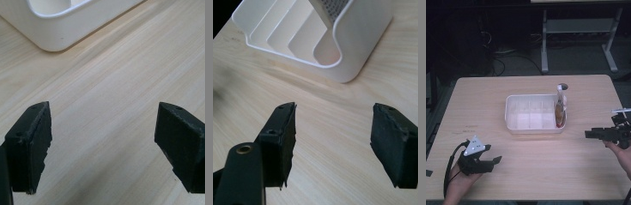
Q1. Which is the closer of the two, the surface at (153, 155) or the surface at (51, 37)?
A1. The surface at (153, 155).

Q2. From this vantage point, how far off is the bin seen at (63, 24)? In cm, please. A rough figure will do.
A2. Approx. 17 centimetres.

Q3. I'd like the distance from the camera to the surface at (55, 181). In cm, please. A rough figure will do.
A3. Approx. 14 centimetres.

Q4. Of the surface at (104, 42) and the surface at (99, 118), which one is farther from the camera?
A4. The surface at (104, 42).

